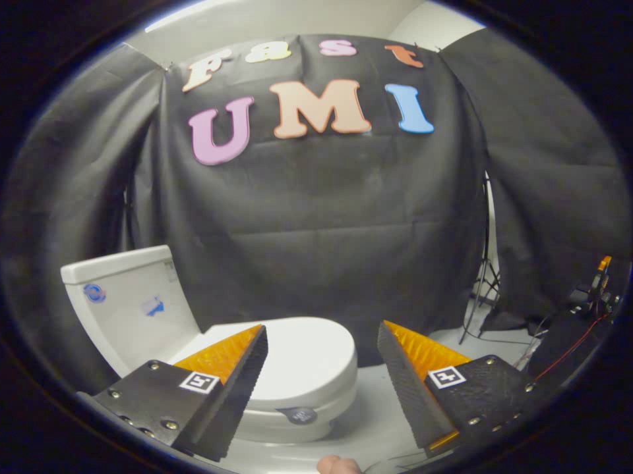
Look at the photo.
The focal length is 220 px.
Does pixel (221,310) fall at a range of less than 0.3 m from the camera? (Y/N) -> N
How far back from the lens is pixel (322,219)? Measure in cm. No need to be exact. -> approximately 75 cm
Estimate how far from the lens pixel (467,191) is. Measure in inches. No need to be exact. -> approximately 29 in
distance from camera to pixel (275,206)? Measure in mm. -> approximately 759 mm
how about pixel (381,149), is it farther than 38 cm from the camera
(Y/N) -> Y
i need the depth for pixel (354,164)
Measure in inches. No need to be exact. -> approximately 30 in
